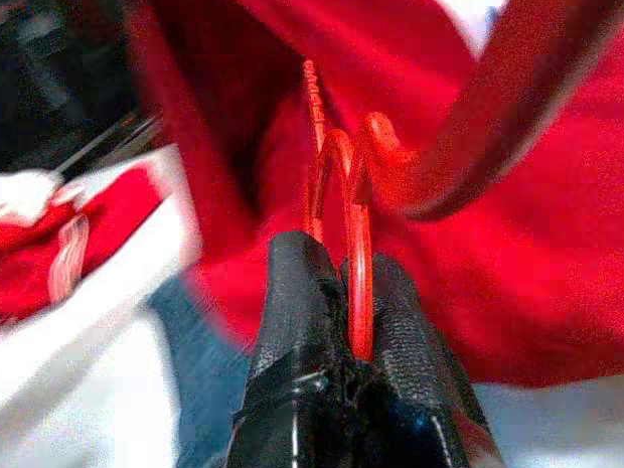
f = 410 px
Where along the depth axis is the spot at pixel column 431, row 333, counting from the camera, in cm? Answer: 6.4 centimetres.
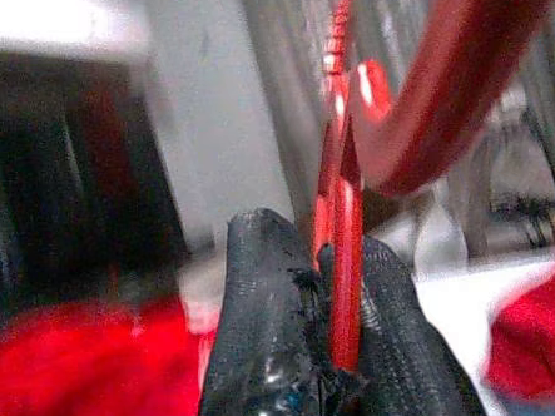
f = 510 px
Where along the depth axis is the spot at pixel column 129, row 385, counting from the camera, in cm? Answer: 50.0 centimetres.
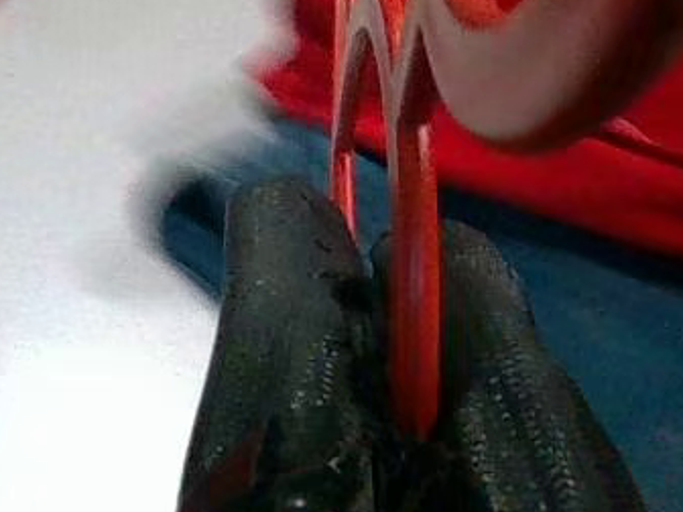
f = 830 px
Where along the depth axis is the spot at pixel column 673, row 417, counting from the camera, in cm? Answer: 23.1 centimetres.
